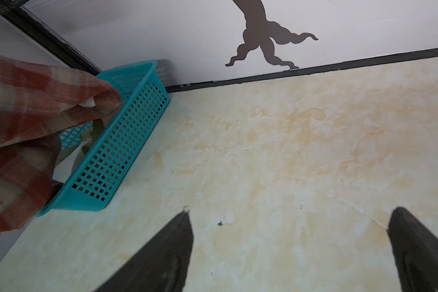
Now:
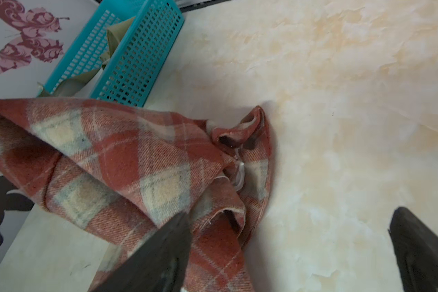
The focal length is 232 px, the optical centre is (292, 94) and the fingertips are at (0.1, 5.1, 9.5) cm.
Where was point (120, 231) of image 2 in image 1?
out of view
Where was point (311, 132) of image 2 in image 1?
[281, 225]
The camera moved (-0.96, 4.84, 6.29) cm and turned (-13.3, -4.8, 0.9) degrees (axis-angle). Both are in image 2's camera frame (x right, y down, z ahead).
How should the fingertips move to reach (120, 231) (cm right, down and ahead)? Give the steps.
Match in image 1: out of view, so can't triangulate
Estimated depth ≈ 24.2 cm
Right of the camera ≈ -18.0 cm
Down from the camera ≈ 13.5 cm
Offset = (right, down, depth) - fingertips = (-18.0, 13.5, 24.2) - (0.1, 5.1, 9.5) = (-18.1, 8.4, 14.7) cm
Would closing now pinch that exact spot? no
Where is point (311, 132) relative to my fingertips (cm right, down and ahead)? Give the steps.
Match in image 1: (281, 225)
Lens distortion: small, but non-square pixels can throw off triangulation
Estimated depth ≈ 31.0 cm
Right of the camera ≈ 2.4 cm
Down from the camera ≈ 4.8 cm
Offset = (right, down, depth) - fingertips = (2.4, 4.8, 31.0) - (0.1, 5.1, 9.5) = (2.3, -0.3, 21.5) cm
Would closing now pinch that exact spot? no
